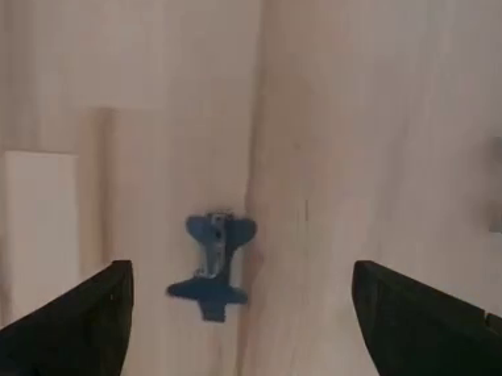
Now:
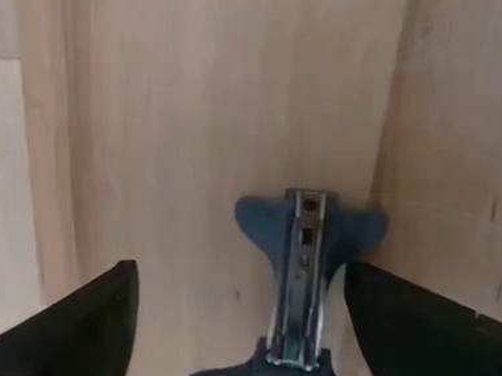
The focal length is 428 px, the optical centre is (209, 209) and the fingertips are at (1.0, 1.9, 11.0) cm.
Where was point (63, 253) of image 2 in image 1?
[94, 257]
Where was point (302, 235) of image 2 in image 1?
[215, 234]
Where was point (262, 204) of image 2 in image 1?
[197, 218]
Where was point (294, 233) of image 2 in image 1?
[212, 233]
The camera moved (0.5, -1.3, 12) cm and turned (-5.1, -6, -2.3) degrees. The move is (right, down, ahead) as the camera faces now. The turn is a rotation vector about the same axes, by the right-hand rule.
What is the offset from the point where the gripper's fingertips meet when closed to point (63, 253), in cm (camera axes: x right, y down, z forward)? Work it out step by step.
Same point in image 1: (94, 257)
Lens distortion: small
Without the rotation = (94, 257) rotated by (5.1, 6, 2.3) degrees = (140, 214)
Disparity in x = 140 - 63 = 77 px
Pixels from centre = 140 - 209 = -69 px
Depth = (focal length * move right - pixels from centre * move ahead) / disparity = (428 * 0.5 - (-69) * 12) / 77 = (214 - (-828)) / 77 = 1042 / 77 = 13.5 cm
Right of the camera = (x - centre x) * depth / focal length = (63 - 209) * 13.5 / 428 = -4.6 cm
Down from the camera = (y - centre y) * depth / focal length = (253 - 209) * 13.5 / 428 = 1.4 cm
Offset = (right, down, depth) - fingertips = (-4.6, 1.4, 13.5) - (1.0, 1.9, 11.0) = (-5.6, -0.5, 2.5) cm
Would the fingertips close on that exact spot? no
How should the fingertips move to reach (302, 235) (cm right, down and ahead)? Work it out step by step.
Same point in image 1: (215, 234)
Lens distortion: small
Without the rotation = (215, 234) rotated by (5.1, 6, 2.3) degrees = (260, 197)
Disparity in x = 260 - 302 = -42 px
Pixels from centre = 260 - 209 = 51 px
Depth = (focal length * move right - pixels from centre * move ahead) / disparity = (428 * 0.5 - 51 * 12) / (-42) = (214 - 612) / (-42) = -398 / (-42) = 9.5 cm
Right of the camera = (x - centre x) * depth / focal length = (302 - 209) * 9.5 / 428 = 2.1 cm
Down from the camera = (y - centre y) * depth / focal length = (235 - 209) * 9.5 / 428 = 0.6 cm
Offset = (right, down, depth) - fingertips = (2.1, 0.6, 9.5) - (1.0, 1.9, 11.0) = (1.1, -1.3, -1.5) cm
Would the fingertips close on that exact spot? maybe
